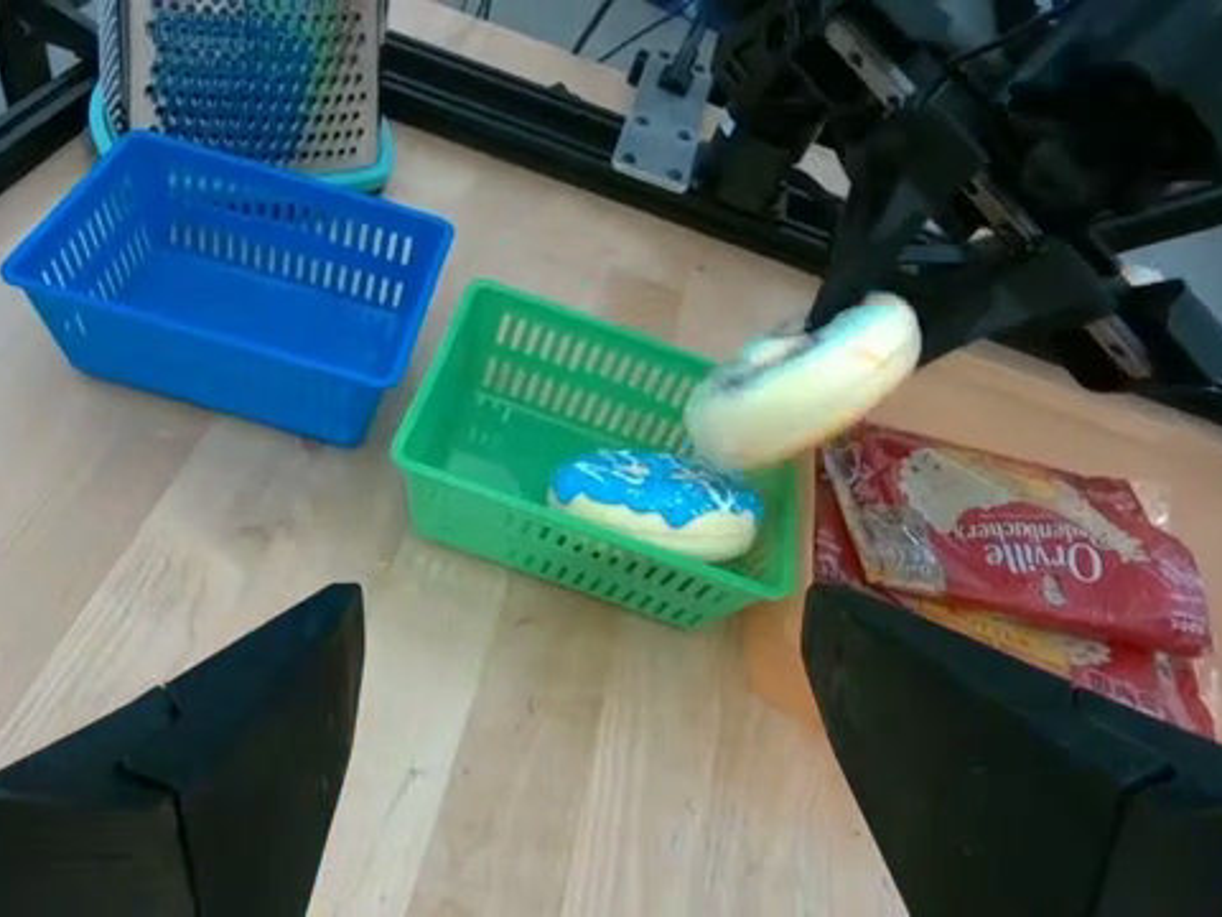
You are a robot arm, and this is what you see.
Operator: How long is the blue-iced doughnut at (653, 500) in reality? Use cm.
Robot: about 7.7 cm
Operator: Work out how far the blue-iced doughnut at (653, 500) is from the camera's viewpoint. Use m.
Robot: about 0.299 m
